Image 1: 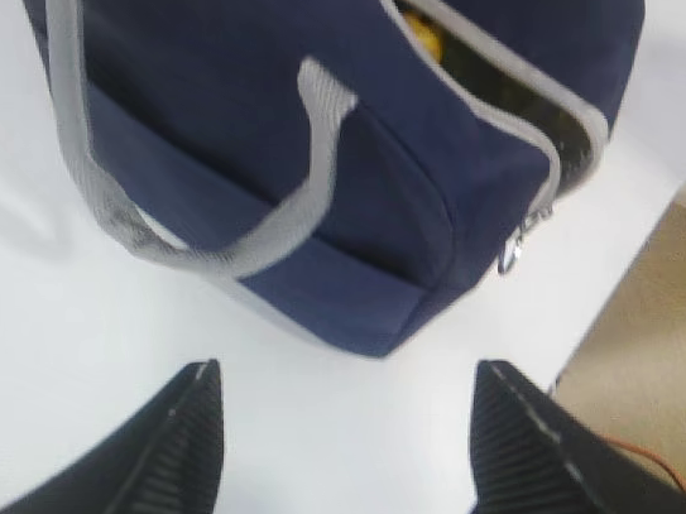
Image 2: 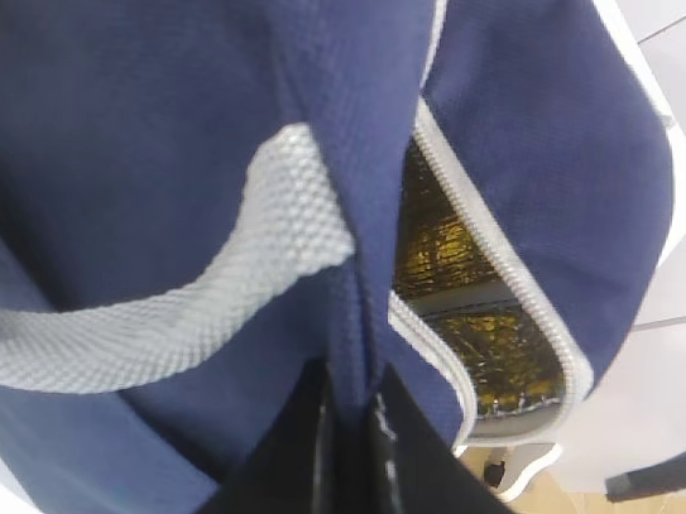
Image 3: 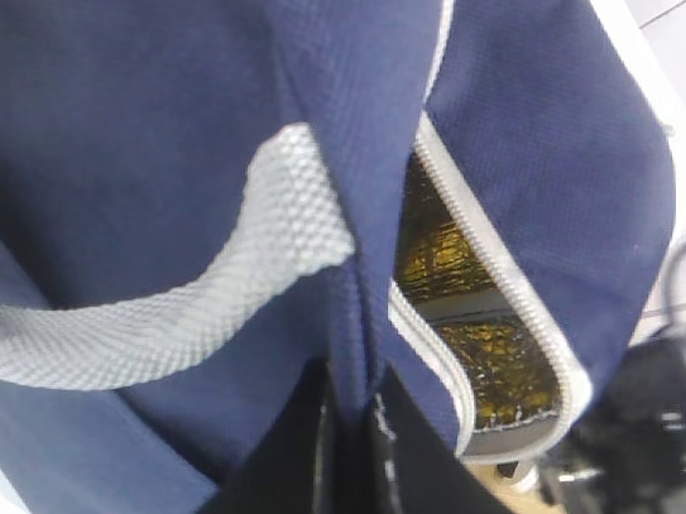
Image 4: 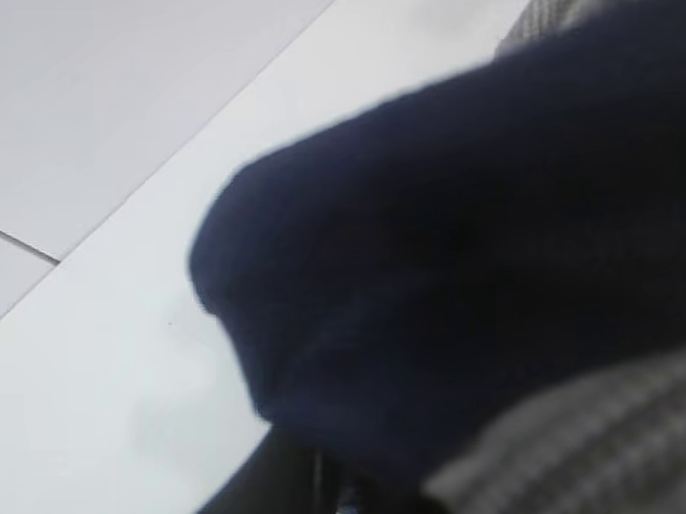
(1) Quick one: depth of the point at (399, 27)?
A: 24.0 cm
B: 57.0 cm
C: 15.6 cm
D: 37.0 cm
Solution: D
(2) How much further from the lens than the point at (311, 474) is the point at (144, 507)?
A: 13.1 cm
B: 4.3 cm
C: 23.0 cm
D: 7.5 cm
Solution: C
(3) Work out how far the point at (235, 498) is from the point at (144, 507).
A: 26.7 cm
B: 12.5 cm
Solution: A
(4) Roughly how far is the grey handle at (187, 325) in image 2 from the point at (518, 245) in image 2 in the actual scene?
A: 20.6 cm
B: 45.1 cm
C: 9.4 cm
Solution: C
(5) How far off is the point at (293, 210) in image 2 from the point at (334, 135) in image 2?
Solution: 1.2 cm
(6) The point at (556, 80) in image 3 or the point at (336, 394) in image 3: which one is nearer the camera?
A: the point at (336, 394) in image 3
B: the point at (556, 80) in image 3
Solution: A
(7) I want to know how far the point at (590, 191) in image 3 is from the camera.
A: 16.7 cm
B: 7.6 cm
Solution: A
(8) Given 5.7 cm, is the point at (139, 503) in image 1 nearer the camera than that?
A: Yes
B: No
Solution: B
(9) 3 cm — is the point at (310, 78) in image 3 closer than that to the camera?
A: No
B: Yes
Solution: A
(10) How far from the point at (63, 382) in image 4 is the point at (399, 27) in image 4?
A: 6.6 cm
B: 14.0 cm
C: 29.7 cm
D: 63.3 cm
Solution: C
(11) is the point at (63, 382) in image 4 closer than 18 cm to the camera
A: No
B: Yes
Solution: A
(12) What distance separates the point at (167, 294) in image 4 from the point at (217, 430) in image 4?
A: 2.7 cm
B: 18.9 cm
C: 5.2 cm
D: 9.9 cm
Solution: D
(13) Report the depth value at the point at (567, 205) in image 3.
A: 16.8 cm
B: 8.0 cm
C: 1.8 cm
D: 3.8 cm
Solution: A
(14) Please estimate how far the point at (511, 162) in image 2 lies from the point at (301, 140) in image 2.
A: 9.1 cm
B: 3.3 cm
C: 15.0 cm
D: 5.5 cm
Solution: A
